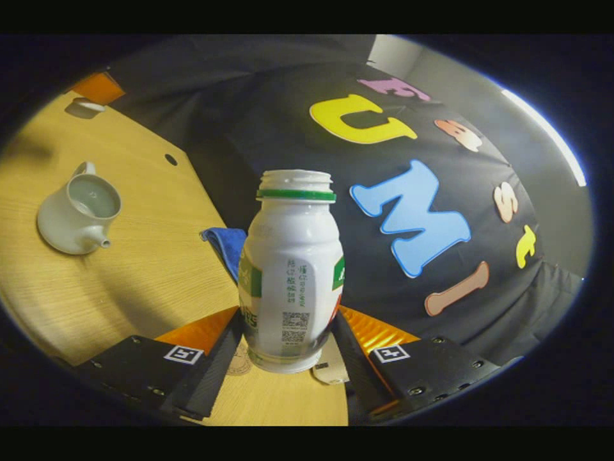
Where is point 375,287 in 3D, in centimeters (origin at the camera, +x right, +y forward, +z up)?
(19.8, 53.6, -18.1)

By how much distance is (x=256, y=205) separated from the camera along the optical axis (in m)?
0.548

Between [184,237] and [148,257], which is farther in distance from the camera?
[184,237]

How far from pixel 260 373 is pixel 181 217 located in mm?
334

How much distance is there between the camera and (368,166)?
0.528 metres

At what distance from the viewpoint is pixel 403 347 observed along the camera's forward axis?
2.92 inches

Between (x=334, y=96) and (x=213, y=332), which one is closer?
(x=213, y=332)

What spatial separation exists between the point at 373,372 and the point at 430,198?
2.007ft

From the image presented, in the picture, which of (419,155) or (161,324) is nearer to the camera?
(161,324)

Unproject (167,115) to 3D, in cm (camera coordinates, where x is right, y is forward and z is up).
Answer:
(-44.5, 45.7, 44.4)

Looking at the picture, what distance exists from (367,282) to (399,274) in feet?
0.332

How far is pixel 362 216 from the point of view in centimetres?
52.7

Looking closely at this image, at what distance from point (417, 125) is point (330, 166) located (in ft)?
1.217

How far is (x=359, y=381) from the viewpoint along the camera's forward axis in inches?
2.72

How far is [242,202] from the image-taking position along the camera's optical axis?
548 millimetres

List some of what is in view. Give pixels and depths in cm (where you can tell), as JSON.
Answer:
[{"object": "coaster", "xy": [240, 365], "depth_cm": 21.5}, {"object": "white capless water bottle", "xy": [291, 269]}, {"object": "small white teapot lid", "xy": [86, 107]}]

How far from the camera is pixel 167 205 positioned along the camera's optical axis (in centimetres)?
28.8

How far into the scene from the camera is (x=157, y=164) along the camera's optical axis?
1.030 feet
